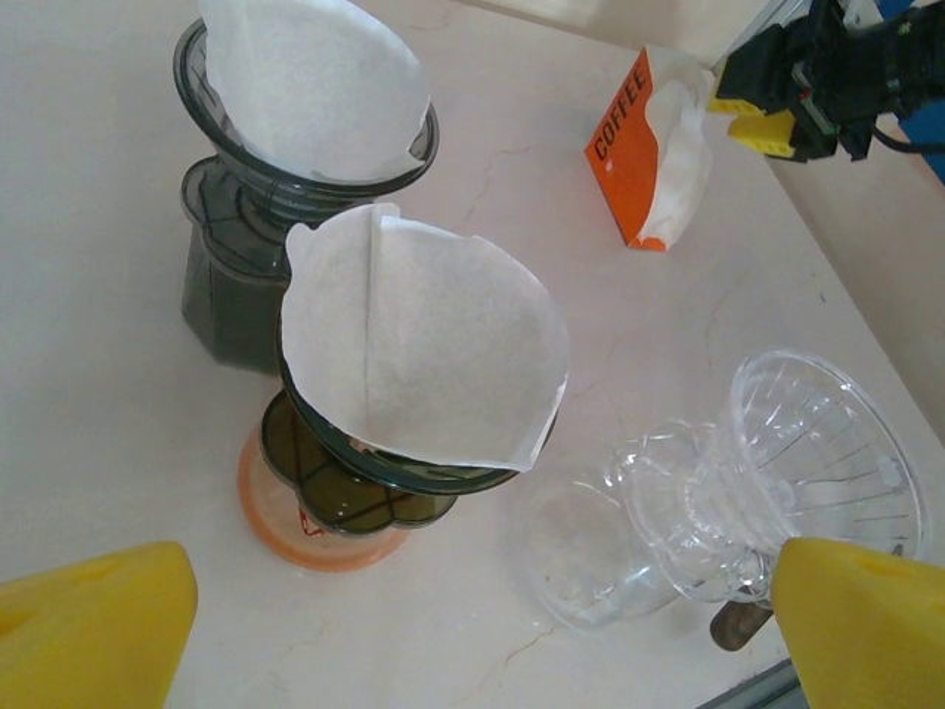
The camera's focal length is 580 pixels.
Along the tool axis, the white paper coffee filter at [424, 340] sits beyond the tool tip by 14.8 centimetres.
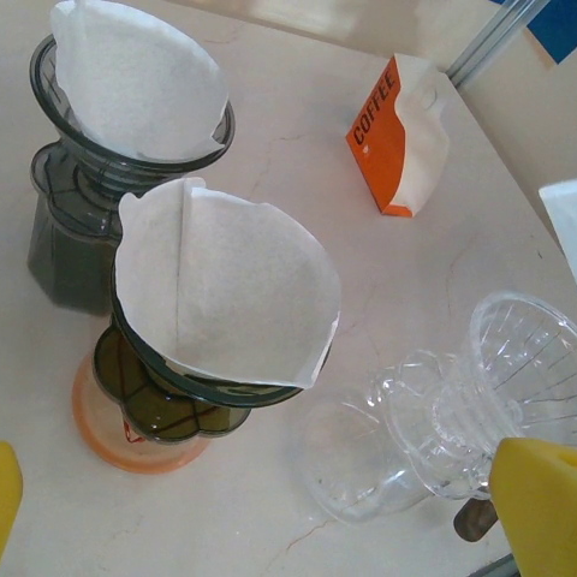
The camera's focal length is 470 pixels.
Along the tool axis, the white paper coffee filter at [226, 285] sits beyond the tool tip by 15.1 centimetres.
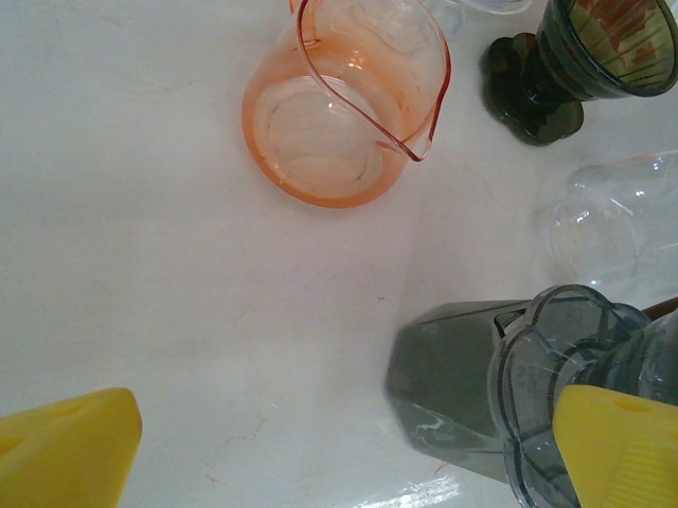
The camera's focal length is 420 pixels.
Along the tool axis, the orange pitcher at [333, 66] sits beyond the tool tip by 23.0 centimetres.
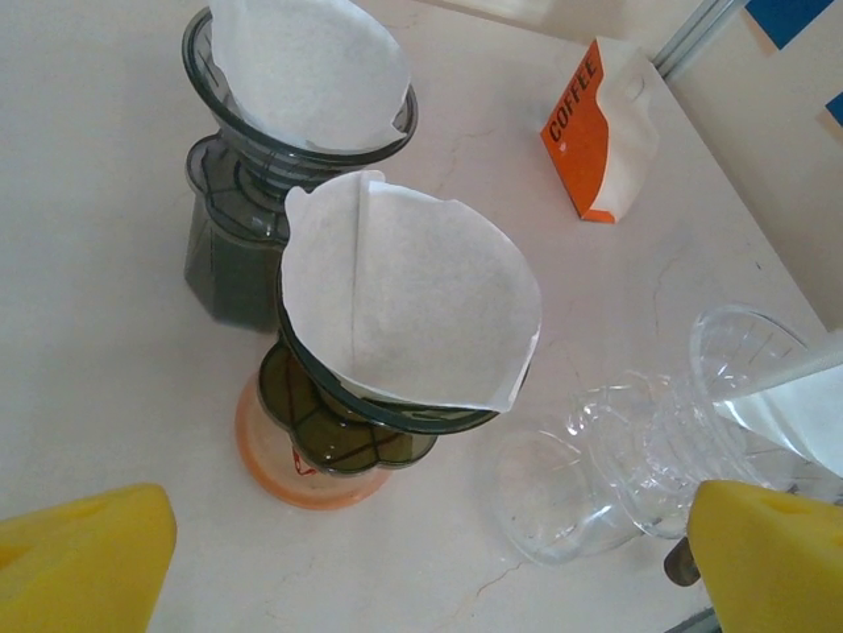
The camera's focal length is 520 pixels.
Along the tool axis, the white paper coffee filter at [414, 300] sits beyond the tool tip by 14.5 centimetres.
